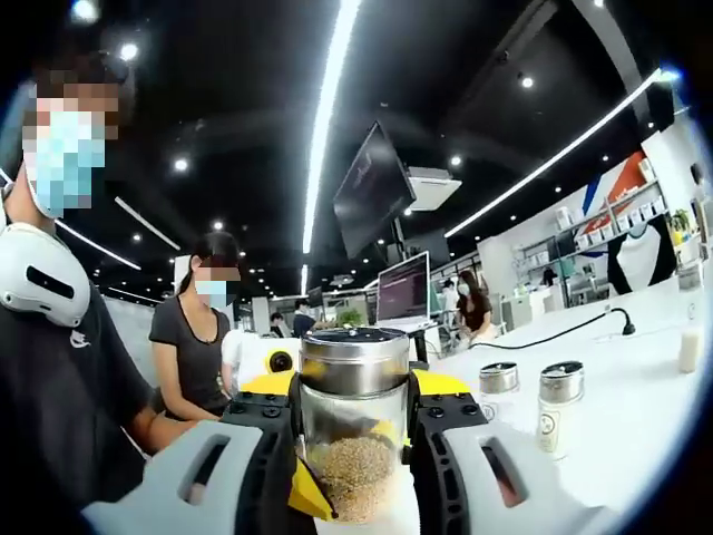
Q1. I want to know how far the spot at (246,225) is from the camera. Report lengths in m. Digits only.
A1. 4.21

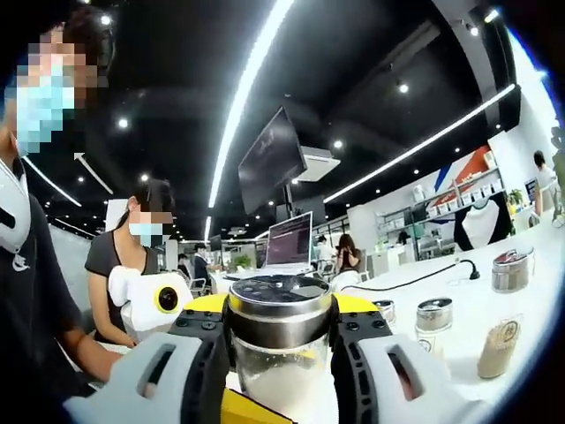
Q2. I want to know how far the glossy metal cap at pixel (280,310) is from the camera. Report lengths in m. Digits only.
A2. 0.08

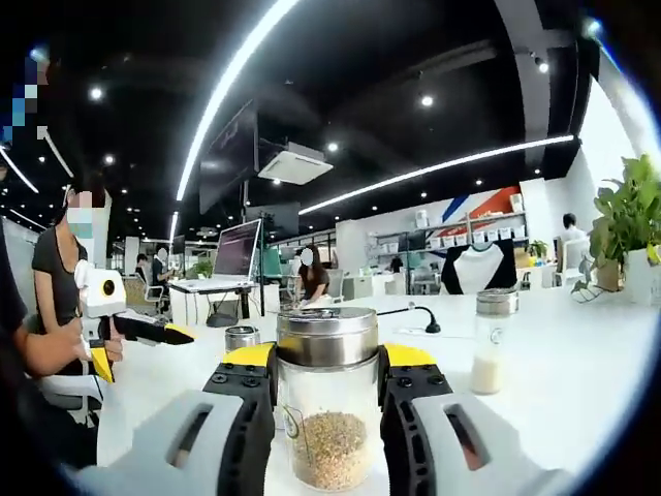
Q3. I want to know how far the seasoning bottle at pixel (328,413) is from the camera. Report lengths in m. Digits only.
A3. 0.08

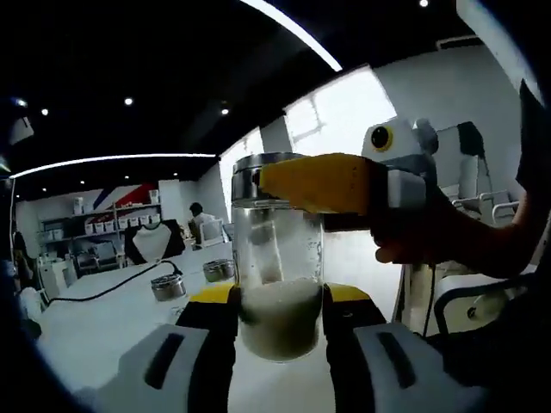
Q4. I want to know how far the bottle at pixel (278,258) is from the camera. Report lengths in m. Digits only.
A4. 0.08

